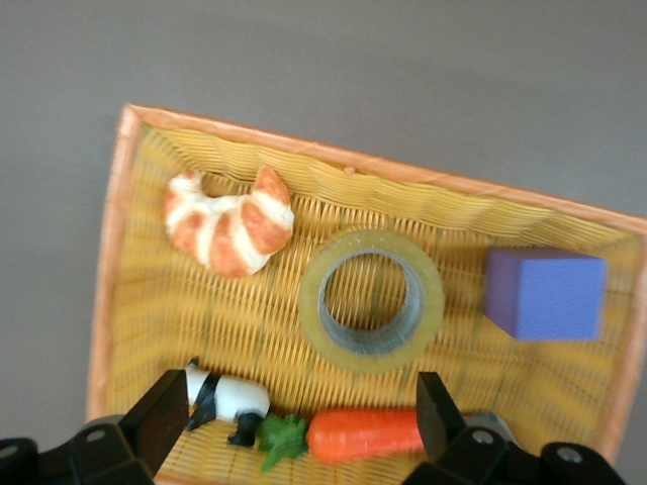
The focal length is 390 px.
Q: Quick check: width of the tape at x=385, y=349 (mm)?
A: 110
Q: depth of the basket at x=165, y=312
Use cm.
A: 34.3
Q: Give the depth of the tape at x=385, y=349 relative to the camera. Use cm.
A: 30.9
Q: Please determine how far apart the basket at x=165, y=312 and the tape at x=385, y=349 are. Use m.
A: 0.193
